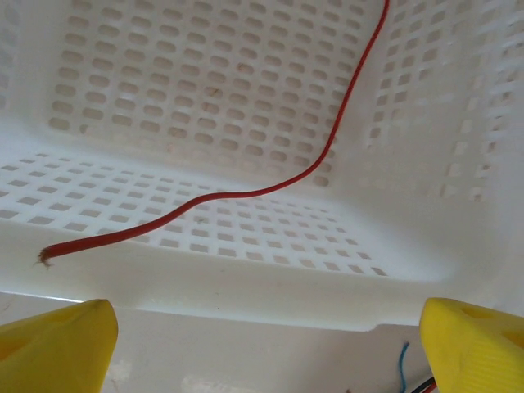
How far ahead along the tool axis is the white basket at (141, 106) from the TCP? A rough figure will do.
That'd be 12 cm.
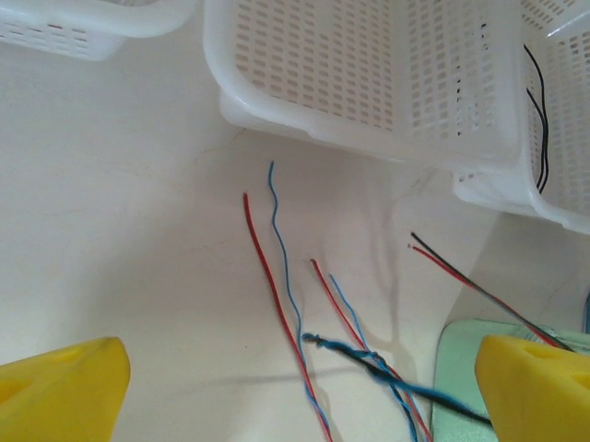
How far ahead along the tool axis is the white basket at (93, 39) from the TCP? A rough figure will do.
That'd be 15 cm.
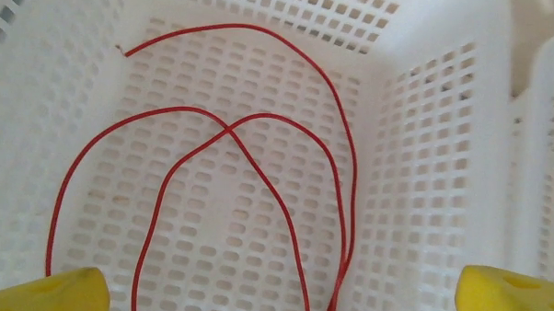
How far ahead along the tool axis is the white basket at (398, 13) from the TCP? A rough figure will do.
That'd be 19 cm.
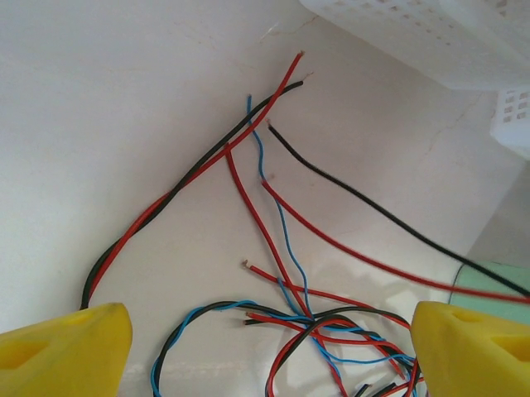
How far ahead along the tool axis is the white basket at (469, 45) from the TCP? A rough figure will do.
That'd be 14 cm.
